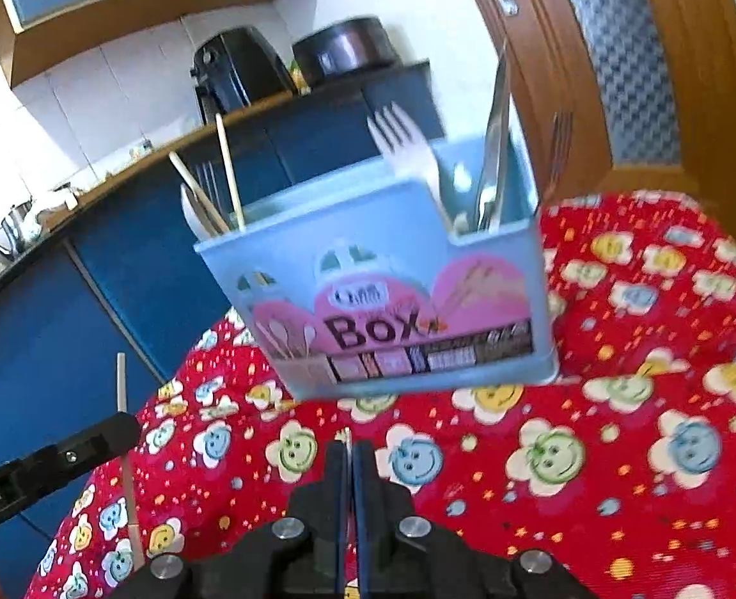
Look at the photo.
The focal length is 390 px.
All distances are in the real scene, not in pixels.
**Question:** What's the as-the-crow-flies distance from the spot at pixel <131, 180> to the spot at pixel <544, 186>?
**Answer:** around 123.5 cm

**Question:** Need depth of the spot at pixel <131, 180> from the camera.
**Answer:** around 54.7 cm

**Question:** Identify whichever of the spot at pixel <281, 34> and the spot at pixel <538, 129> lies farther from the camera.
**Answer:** the spot at pixel <281, 34>

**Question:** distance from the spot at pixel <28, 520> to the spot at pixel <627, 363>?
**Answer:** around 83.4 cm

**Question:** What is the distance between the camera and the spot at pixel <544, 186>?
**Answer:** around 124.2 cm

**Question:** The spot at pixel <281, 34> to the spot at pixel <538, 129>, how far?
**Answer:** around 108.8 cm

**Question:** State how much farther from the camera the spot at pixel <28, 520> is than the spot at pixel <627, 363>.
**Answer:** around 20.0 cm

